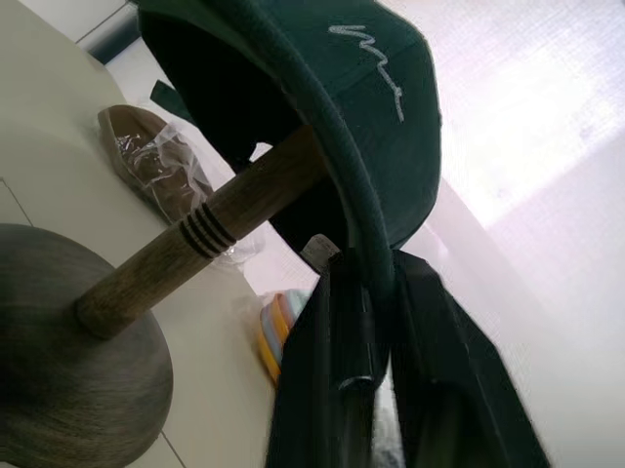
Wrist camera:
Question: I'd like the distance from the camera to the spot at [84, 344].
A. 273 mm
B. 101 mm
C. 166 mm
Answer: C.

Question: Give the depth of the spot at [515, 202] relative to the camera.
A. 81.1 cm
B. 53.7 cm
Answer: B.

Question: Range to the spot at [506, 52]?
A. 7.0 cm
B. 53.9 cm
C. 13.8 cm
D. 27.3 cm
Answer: B.

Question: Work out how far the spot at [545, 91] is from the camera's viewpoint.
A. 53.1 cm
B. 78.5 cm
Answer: A.

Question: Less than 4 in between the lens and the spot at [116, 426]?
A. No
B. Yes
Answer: A.

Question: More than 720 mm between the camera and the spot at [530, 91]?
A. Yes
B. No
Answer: B.

